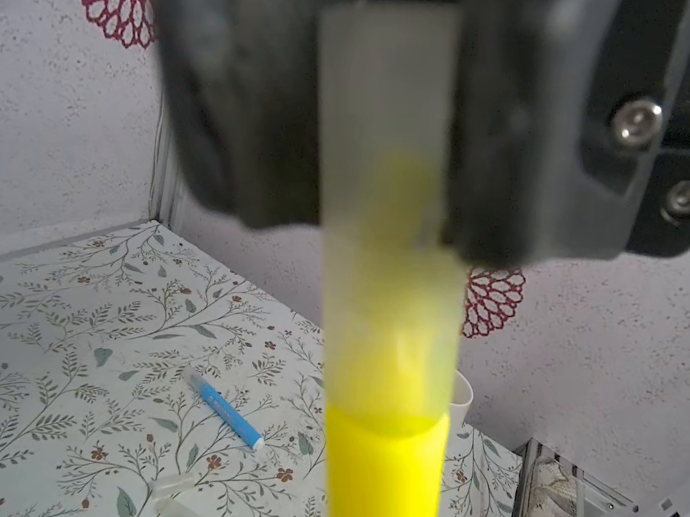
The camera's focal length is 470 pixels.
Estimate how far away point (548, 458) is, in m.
0.663
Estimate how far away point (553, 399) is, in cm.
70.6
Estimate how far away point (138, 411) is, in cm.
49.3
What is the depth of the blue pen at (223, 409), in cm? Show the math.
Actual size: about 11.9 cm
Edge pixels: (190, 375), (260, 446)
Size in the image = sqrt((260 - 190)^2 + (446 - 375)^2) = 100 px
Distance from the camera = focal length * actual size / size in the image = 470 * 11.9 / 100 = 55.9 cm
